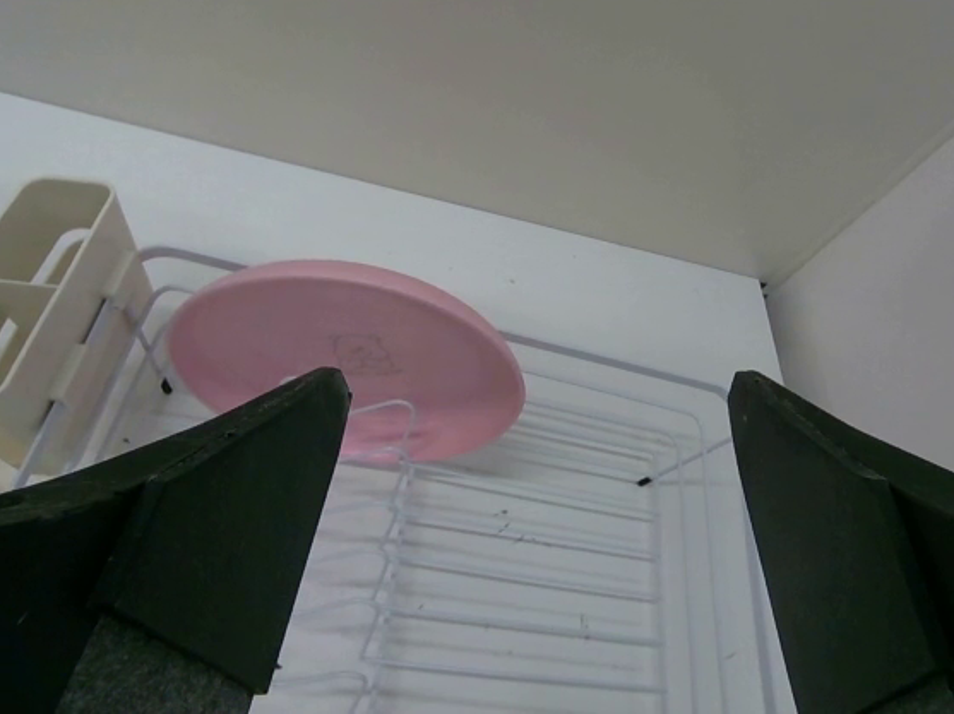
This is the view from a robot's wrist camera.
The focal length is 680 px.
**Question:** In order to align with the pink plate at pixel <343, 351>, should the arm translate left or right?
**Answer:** Should be left.

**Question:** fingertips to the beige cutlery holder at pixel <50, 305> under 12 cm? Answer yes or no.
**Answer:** No

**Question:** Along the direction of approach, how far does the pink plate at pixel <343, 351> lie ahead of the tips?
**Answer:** Still 5.3 in.

